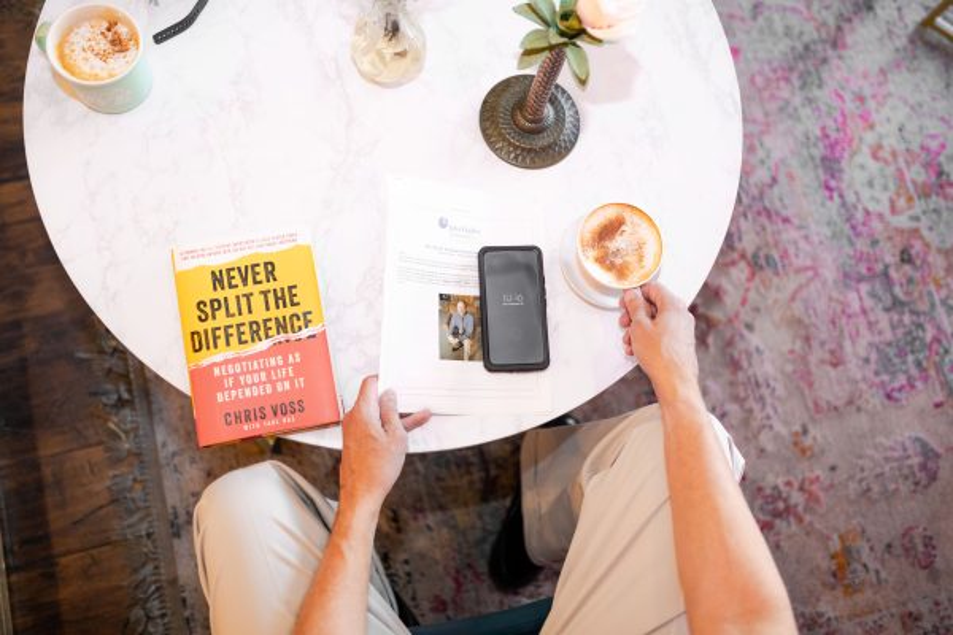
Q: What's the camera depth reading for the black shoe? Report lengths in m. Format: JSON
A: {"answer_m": 1.71}
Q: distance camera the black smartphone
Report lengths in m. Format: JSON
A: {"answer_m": 1.30}
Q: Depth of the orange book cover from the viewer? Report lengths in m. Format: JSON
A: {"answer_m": 1.27}
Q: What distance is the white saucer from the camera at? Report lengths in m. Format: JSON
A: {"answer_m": 1.31}
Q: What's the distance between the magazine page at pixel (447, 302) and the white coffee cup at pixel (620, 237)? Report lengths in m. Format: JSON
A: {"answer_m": 0.22}
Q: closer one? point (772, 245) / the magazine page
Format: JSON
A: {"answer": "magazine page"}
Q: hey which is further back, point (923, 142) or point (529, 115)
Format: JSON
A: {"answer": "point (923, 142)"}
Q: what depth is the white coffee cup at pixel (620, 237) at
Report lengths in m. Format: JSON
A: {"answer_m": 1.31}
